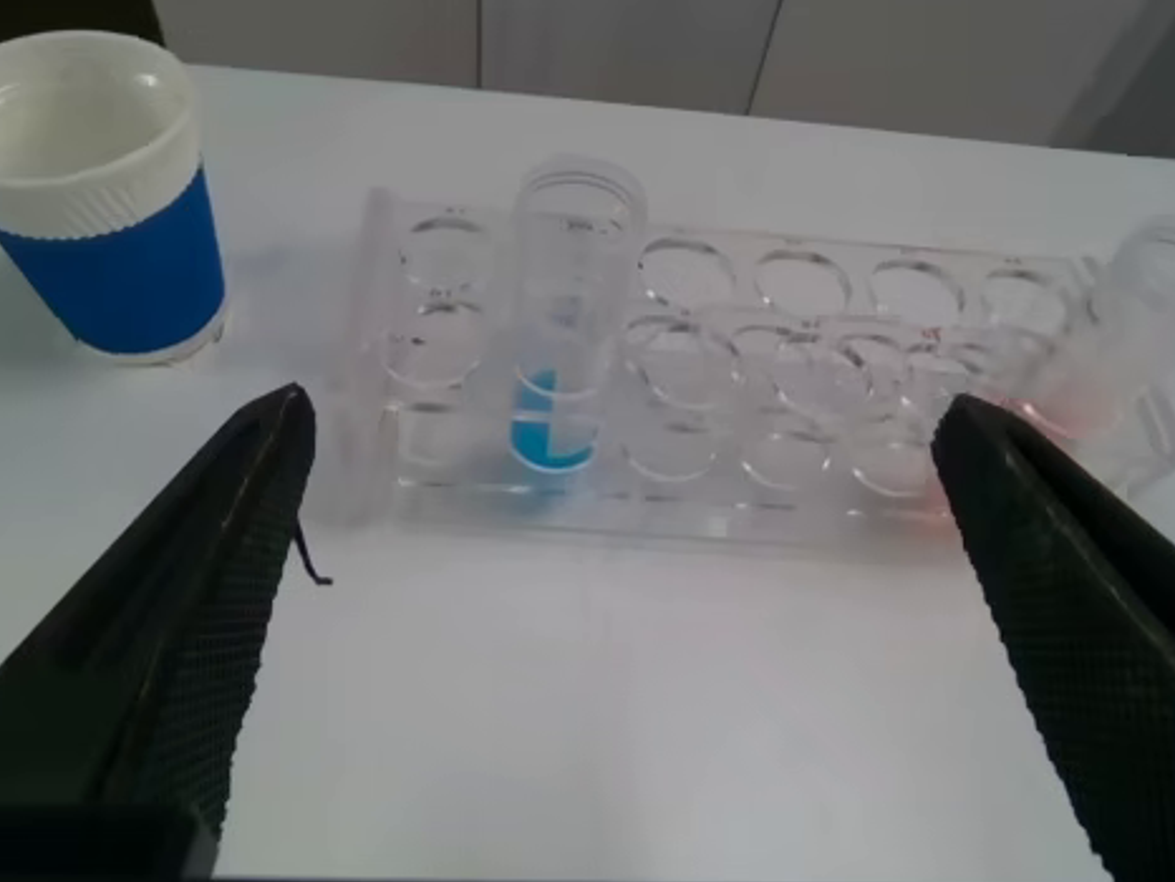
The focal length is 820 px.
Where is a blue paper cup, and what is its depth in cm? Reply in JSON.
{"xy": [76, 182], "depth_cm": 22.4}
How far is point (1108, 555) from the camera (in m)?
0.086
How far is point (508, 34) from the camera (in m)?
1.099
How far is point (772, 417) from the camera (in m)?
0.233
